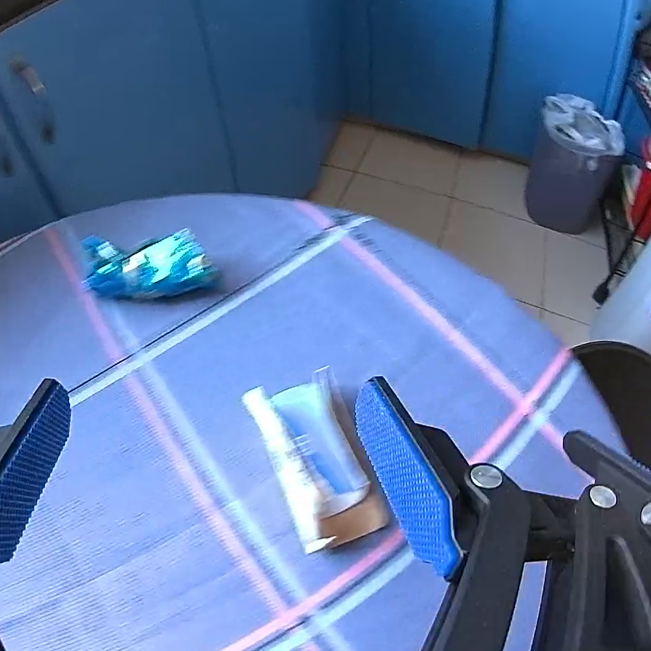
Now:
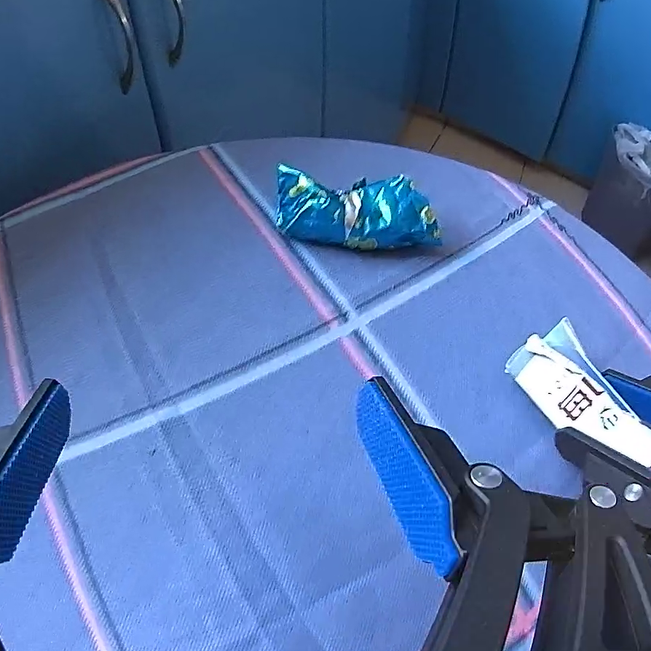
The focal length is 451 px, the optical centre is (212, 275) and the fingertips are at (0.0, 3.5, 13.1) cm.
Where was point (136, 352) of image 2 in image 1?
out of view
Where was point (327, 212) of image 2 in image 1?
[115, 274]
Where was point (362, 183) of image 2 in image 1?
[149, 242]
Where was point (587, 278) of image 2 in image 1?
[389, 291]
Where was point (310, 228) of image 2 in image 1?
[107, 288]
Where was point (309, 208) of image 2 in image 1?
[101, 273]
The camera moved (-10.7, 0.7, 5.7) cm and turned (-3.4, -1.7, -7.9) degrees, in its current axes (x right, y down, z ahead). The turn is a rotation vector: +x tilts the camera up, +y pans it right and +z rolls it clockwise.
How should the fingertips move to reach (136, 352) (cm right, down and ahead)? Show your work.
Same point in image 1: out of view, so can't triangulate
Depth by eye ≈ 20.8 cm
Right of the camera = (x - centre x) · depth / focal length = (136 - 212) · 20.8 / 451 = -3.5 cm
Down from the camera = (y - centre y) · depth / focal length = (352 - 275) · 20.8 / 451 = 3.6 cm
Offset = (right, down, depth) - fingertips = (-3.5, 3.6, 20.8) - (0.0, 3.5, 13.1) = (-3.5, 0.1, 7.7) cm
Would closing now pinch that exact spot? no
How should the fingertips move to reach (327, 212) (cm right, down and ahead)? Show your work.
Same point in image 1: (115, 274)
Lens distortion: small
With the camera's turn undone = (115, 274) rotated by (3.4, 1.7, 7.9) degrees = (132, 235)
Disparity in x = 132 - 327 = -195 px
Pixels from centre = 132 - 212 = -80 px
Depth = (focal length · move right - pixels from centre · move ahead) / disparity = (451 · (-10.7) - (-80) · 5.7) / (-195) = (-4825.7 - (-456)) / (-195) = -4369.7 / (-195) = 22.4 cm
Right of the camera ≈ 5.9 cm
Down from the camera ≈ -3.2 cm
Offset = (right, down, depth) - fingertips = (5.9, -3.2, 22.4) - (0.0, 3.5, 13.1) = (5.9, -6.7, 9.3) cm
Would closing now pinch that exact spot? no
